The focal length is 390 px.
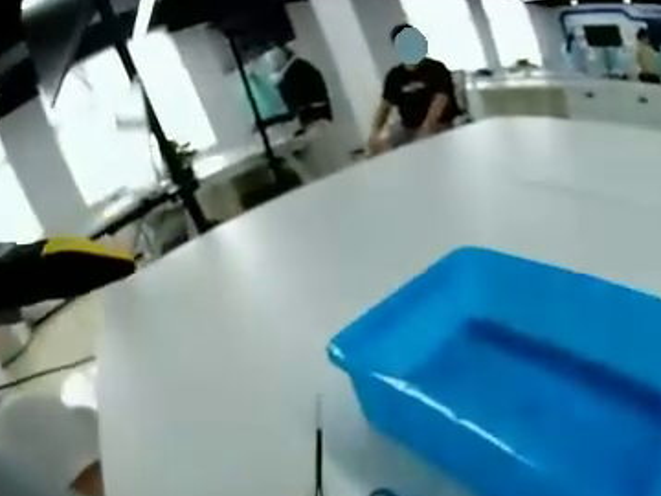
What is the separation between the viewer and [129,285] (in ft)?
2.002

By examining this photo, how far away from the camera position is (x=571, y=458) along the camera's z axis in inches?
5.31

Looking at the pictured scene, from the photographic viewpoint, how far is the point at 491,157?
25.83 inches

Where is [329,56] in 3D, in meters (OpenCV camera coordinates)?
(0.011, -2.389, 4.385)

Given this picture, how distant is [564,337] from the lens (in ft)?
0.636

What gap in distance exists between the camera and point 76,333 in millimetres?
2761

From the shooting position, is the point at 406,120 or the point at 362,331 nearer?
the point at 362,331

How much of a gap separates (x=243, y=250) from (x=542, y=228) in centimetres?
39.3

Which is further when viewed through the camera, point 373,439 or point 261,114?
point 261,114

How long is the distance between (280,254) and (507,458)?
15.88 inches

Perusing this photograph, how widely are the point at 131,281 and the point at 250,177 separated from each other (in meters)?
2.065

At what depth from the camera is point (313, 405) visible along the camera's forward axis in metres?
0.226

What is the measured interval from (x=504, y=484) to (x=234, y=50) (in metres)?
1.955

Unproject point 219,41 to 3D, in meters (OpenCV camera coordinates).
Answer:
(-0.532, -1.081, 1.729)

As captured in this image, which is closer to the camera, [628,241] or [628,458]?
[628,458]

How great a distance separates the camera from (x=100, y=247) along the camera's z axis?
0.536 ft

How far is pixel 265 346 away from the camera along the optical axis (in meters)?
0.305
